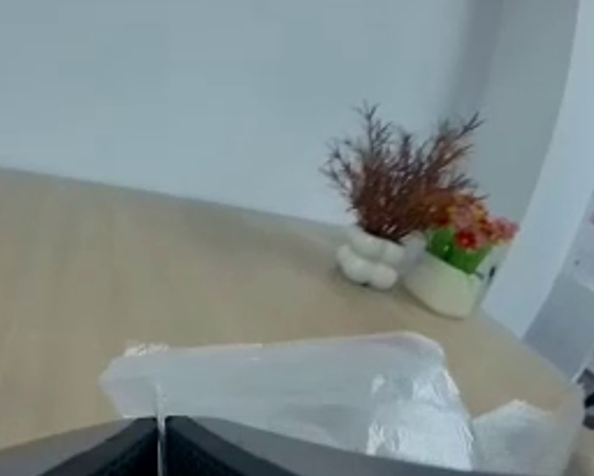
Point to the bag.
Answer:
(321, 386)

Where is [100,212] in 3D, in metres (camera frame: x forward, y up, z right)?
(0.480, 0.041, -0.296)

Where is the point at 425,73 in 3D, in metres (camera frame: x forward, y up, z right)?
(0.964, 0.443, 0.374)

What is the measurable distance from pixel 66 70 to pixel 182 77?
0.759 feet

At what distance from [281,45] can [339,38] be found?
0.156m

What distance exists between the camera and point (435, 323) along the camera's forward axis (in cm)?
55.5

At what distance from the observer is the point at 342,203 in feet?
3.159

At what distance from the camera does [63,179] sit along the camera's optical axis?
55.8 cm

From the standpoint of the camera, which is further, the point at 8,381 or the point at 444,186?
the point at 444,186

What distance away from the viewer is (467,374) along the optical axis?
43.5cm

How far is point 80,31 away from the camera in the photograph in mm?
507

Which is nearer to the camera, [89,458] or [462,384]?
[89,458]

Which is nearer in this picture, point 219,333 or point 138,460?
point 138,460

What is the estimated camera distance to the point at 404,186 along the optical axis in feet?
1.749

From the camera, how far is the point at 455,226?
0.544 meters

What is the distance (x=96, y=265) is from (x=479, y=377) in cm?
48.4

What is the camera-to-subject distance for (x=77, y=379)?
0.633ft

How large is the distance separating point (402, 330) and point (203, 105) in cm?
55.5
